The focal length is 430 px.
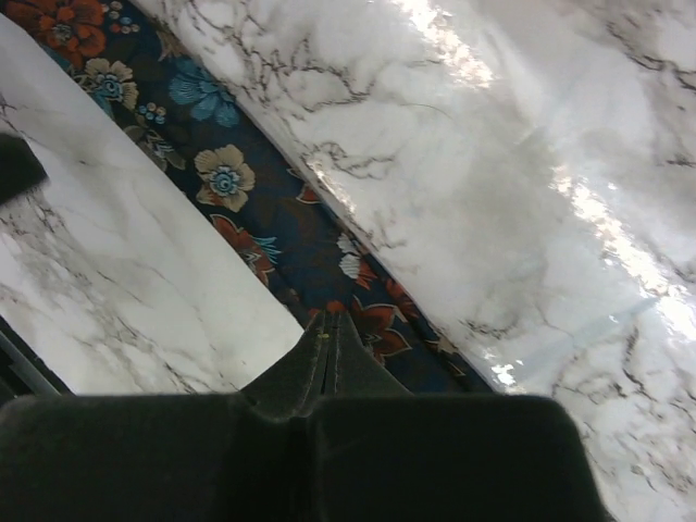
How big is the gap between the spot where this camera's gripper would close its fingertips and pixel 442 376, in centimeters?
4.9

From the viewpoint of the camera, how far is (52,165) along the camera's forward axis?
19.3 centimetres

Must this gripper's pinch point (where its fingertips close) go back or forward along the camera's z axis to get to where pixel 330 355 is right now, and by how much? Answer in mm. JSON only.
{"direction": "back", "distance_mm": 47}

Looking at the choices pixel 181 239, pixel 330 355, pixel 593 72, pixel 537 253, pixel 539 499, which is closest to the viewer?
pixel 539 499

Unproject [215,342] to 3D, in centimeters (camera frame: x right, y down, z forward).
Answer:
(-6.4, 3.7, 20.1)

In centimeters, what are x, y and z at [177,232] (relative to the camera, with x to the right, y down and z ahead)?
(-7.6, -1.4, 18.8)

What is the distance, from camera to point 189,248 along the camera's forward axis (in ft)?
0.619

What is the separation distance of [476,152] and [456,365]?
0.081m

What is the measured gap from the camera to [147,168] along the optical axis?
0.182 m

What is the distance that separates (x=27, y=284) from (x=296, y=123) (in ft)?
0.562

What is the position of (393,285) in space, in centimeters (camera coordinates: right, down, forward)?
(1.6, 0.9, 16.6)

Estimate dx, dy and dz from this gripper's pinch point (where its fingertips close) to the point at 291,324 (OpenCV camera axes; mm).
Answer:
(-20, 7, 39)

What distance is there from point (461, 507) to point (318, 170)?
0.480ft

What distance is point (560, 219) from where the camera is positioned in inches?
5.84

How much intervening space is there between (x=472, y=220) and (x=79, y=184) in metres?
0.173

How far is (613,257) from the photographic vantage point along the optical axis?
0.148m

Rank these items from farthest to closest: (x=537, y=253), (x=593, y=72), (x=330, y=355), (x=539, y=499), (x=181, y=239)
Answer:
1. (x=181, y=239)
2. (x=537, y=253)
3. (x=593, y=72)
4. (x=330, y=355)
5. (x=539, y=499)

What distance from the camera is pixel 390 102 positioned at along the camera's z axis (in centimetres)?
15.0

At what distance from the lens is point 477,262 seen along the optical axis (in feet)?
0.524

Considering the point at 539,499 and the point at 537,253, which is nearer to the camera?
the point at 539,499

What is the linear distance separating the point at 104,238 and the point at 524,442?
0.212 meters

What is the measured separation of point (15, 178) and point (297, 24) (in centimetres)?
10.2

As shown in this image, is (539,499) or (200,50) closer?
(539,499)

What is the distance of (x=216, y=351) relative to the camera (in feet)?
0.664

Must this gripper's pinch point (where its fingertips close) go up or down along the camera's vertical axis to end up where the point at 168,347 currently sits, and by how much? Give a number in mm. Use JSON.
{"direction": "down", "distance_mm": 22}

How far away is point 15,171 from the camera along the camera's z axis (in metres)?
0.095

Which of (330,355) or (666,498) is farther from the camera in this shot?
(666,498)
